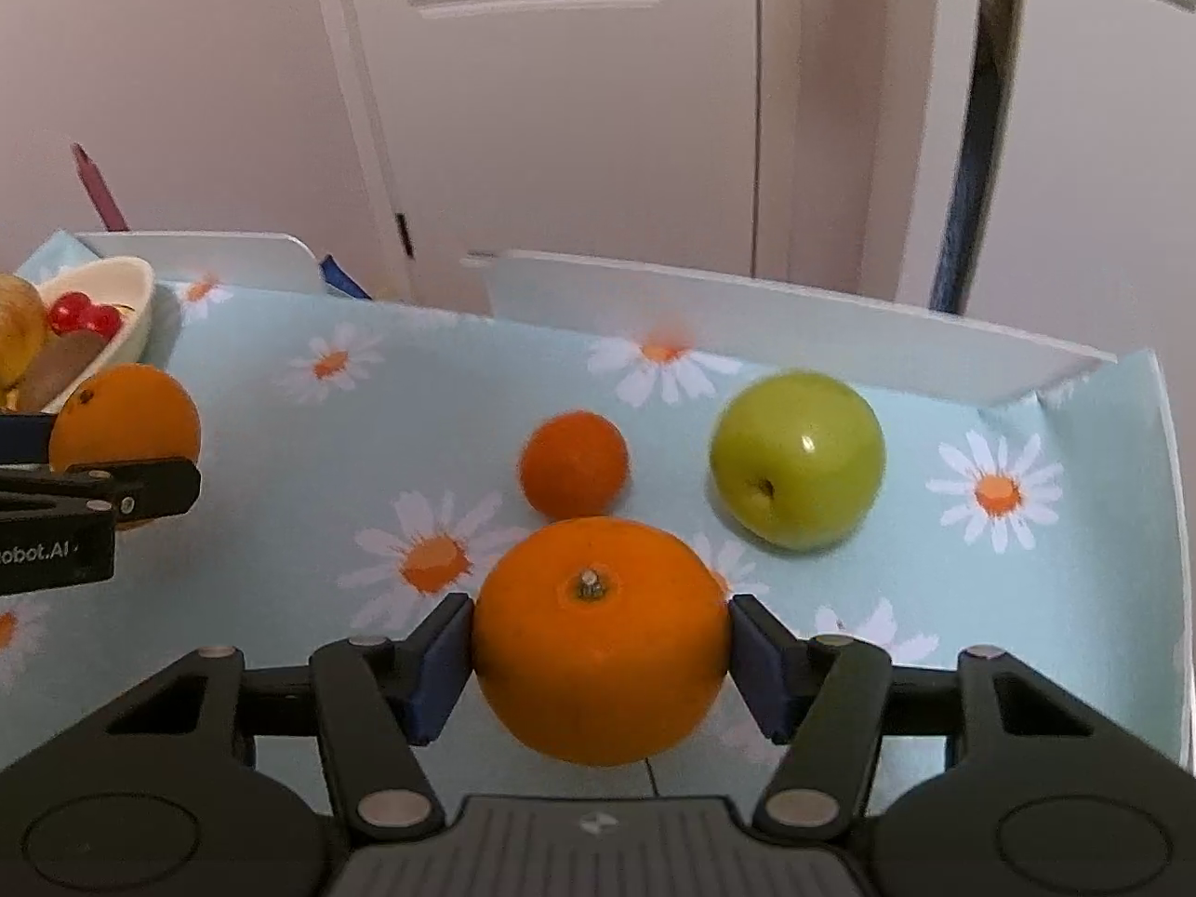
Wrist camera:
- Work out how far the mandarin located at (576, 464) is from the camera's viewpoint.
[1] 21.6 cm
[2] 11.3 cm
- 1
- Can I get the width of the green apple located at (798, 456)?
[1] 11.1 cm
[2] 5.5 cm
- 2
- How far into the scene is the green apple located at (798, 456), counting from the camera?
[1] 41.1 cm
[2] 19.1 cm
[3] 8.9 cm
- 2
